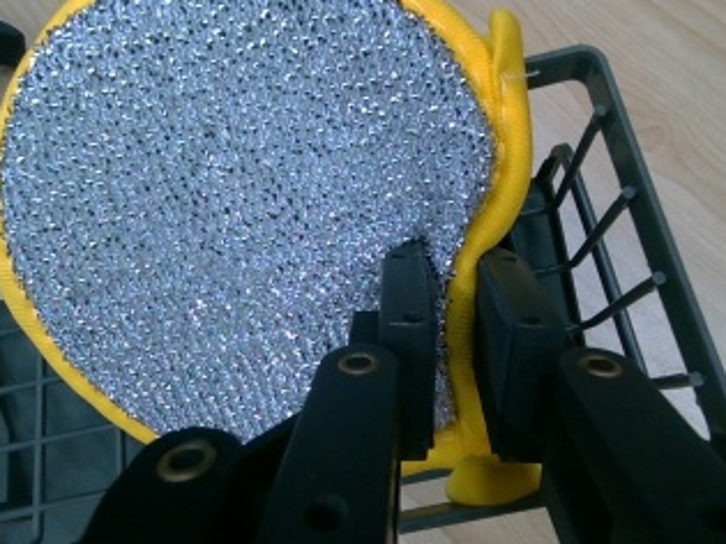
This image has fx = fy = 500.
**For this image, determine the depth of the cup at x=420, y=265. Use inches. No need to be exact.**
I don't see any cup in this image.

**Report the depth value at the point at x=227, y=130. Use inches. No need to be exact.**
around 3 in

